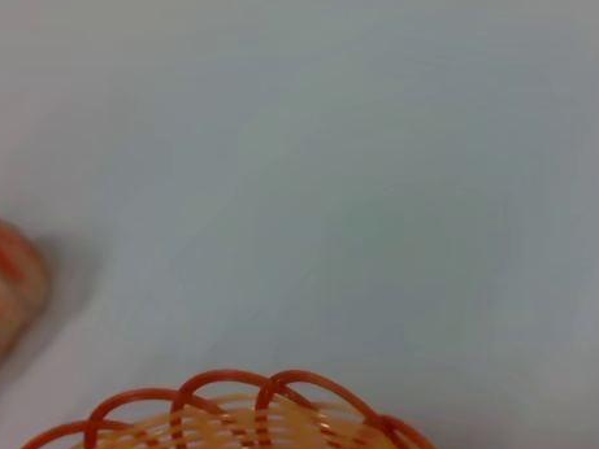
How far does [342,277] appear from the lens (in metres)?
0.299

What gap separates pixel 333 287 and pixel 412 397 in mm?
57

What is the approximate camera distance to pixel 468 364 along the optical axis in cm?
26.0

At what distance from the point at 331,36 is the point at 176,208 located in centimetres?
11.4

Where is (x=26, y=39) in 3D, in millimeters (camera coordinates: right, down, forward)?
(-164, -111, 486)

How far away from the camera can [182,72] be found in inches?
16.19

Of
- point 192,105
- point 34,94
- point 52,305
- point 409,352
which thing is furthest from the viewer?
point 34,94

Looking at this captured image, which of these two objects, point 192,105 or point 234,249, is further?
point 192,105

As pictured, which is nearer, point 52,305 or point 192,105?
point 52,305

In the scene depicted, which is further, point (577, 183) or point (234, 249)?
point (234, 249)

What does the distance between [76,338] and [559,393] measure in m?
0.196

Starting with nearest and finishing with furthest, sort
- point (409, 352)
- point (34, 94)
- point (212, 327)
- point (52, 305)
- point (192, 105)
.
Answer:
point (409, 352)
point (212, 327)
point (52, 305)
point (192, 105)
point (34, 94)

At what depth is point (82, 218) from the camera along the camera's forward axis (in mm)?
373

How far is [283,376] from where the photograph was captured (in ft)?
0.923

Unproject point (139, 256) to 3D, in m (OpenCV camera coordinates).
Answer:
(-0.069, 0.014, 0.346)

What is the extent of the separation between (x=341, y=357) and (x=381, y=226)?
0.186 feet

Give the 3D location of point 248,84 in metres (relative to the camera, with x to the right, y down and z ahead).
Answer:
(-0.025, -0.068, 0.386)

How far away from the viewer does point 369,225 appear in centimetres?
30.9

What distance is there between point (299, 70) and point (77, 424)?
0.188 m

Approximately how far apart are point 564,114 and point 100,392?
21.1cm

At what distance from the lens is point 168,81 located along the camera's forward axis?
412mm

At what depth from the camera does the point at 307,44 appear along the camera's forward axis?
1.270ft

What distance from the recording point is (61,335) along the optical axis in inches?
13.24
